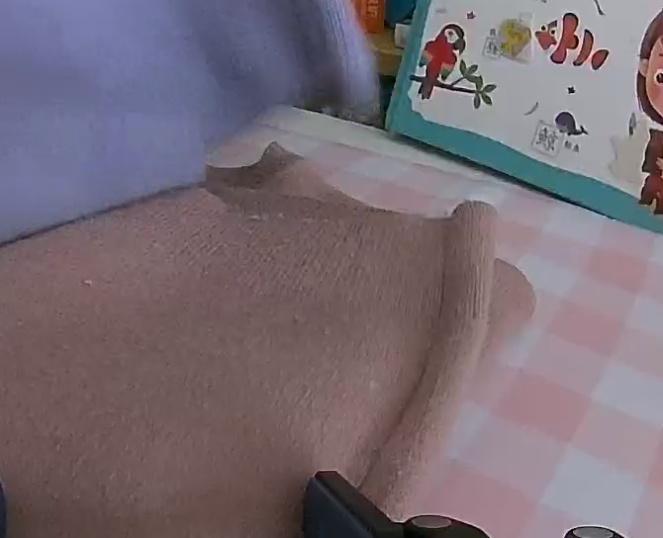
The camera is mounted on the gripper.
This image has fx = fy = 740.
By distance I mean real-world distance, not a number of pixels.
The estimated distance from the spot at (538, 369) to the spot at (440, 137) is 7.2 inches.
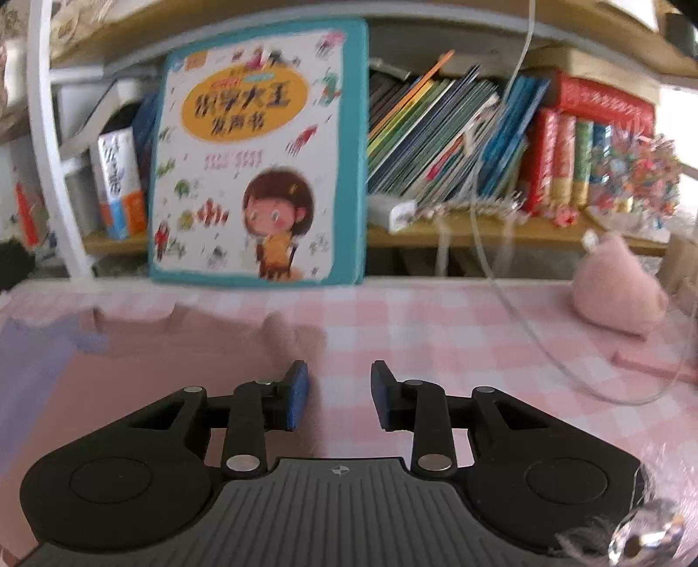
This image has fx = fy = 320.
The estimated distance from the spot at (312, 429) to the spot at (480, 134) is 13.8 inches.
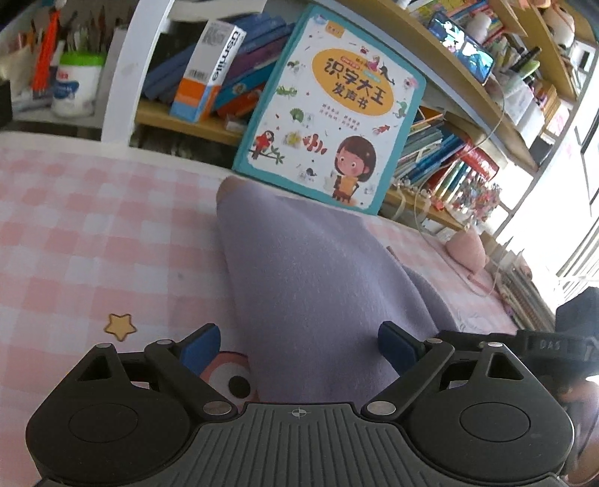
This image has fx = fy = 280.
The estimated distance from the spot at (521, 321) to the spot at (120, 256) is 27.5 inches.
